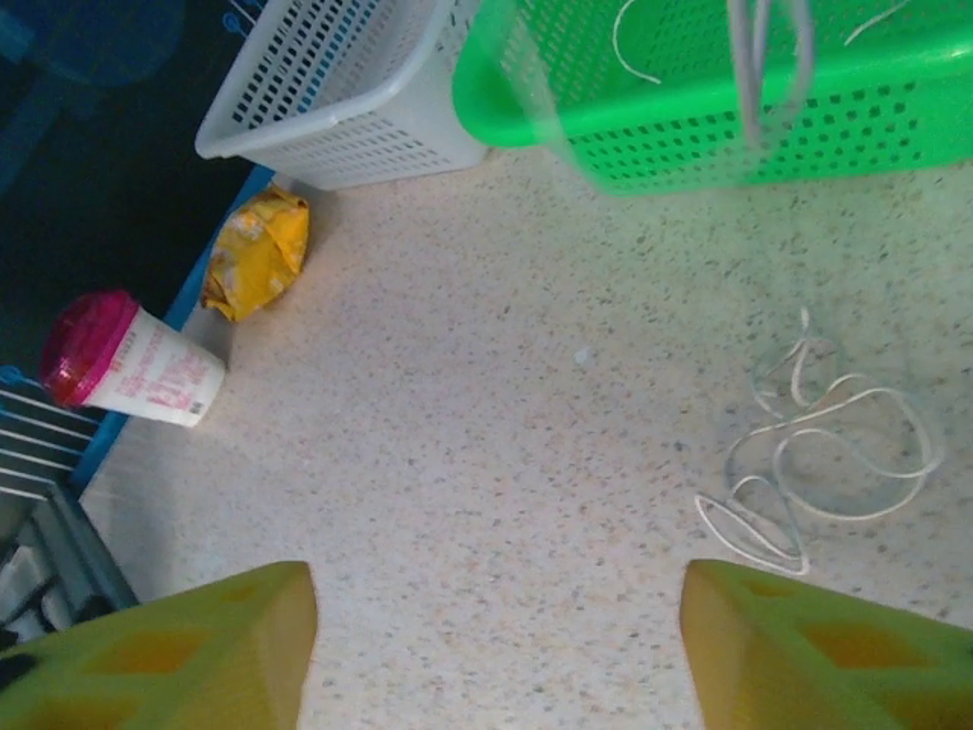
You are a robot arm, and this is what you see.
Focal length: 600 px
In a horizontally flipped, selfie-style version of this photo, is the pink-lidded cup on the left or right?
right
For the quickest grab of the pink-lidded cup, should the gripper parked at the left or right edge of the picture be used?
left
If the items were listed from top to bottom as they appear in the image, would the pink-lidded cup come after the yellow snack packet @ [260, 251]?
yes
